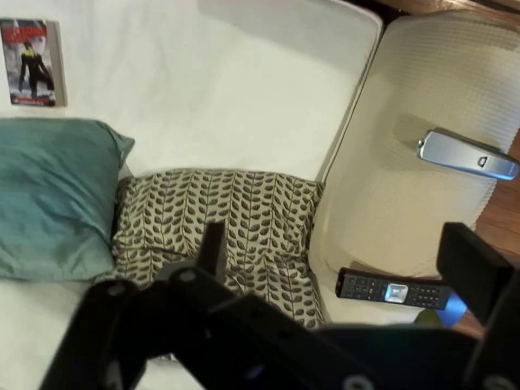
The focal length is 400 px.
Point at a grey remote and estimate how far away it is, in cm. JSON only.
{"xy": [468, 156], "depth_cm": 58.4}
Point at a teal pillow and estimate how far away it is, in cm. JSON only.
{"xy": [25, 200], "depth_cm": 72.7}
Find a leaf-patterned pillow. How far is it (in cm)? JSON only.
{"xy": [232, 211], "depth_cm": 76.4}
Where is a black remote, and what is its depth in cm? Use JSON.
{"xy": [394, 290], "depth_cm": 65.1}
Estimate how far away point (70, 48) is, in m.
0.81
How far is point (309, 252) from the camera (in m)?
0.80
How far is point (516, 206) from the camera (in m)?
1.23
